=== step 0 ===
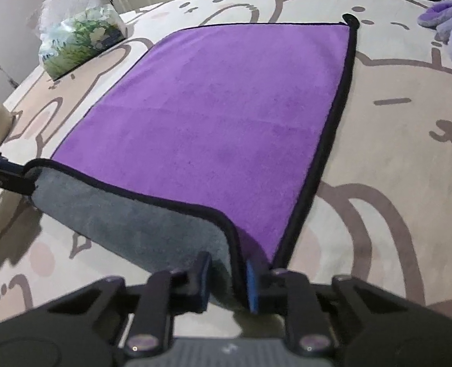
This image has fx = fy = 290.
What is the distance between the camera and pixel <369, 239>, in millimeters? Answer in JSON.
{"value_mm": 156}
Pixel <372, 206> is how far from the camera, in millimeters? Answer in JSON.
{"value_mm": 167}
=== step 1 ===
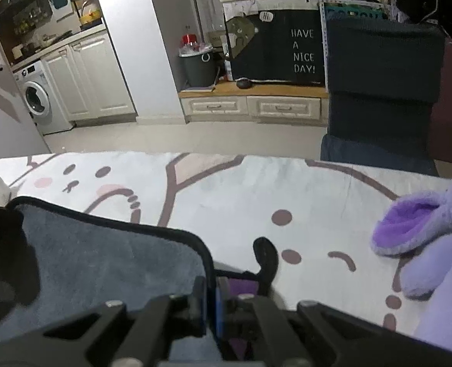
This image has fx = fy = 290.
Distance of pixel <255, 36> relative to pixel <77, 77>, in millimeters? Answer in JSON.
{"value_mm": 1518}
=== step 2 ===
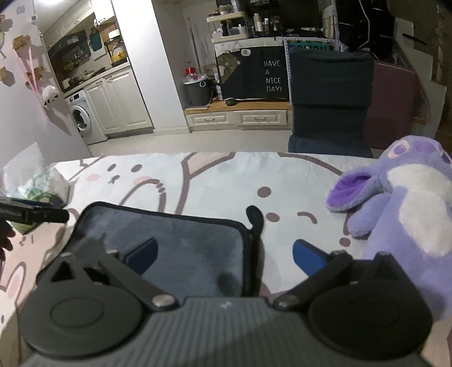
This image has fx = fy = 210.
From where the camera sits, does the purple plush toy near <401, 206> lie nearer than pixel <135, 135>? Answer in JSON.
{"value": true}
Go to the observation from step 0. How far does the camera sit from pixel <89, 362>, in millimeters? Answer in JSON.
{"value_mm": 45}
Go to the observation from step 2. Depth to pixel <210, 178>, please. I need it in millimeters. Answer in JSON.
{"value_mm": 329}
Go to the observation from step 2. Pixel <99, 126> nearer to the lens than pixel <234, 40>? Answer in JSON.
{"value": false}
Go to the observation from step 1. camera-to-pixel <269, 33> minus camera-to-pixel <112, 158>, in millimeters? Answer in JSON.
{"value_mm": 1182}
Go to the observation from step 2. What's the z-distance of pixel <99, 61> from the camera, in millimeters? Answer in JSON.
{"value_mm": 2070}
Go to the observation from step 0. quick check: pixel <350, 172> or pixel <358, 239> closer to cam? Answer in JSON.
{"value": "pixel <358, 239>"}
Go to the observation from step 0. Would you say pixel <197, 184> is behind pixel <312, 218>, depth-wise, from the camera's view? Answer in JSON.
{"value": true}
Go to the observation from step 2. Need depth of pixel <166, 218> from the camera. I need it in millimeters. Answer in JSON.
{"value_mm": 274}
